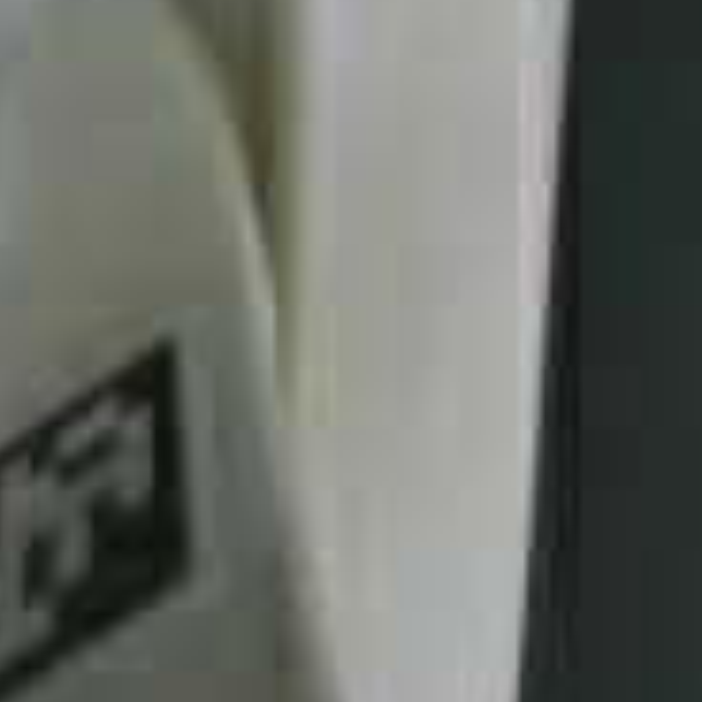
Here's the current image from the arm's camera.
camera depth of pixel (255, 644) (mm): 81
camera depth of pixel (247, 507) (mm): 88
camera depth of pixel (19, 385) (mm): 101
camera depth of pixel (423, 72) (mm): 126
camera depth of pixel (57, 95) (mm): 127
camera depth of pixel (438, 64) (mm): 126
